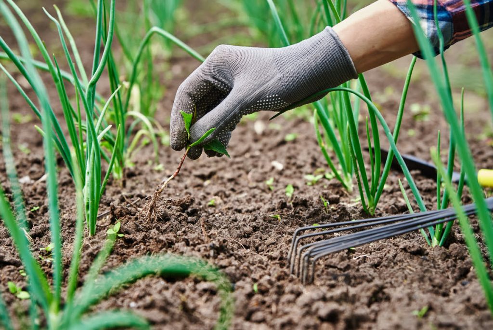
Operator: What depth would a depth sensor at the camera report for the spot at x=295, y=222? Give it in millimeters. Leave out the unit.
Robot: 665
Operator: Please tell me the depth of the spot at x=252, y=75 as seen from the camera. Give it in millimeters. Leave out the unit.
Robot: 636
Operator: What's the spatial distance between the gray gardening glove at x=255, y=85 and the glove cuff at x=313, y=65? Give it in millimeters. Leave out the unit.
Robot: 59
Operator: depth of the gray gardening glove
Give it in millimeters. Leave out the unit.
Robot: 633
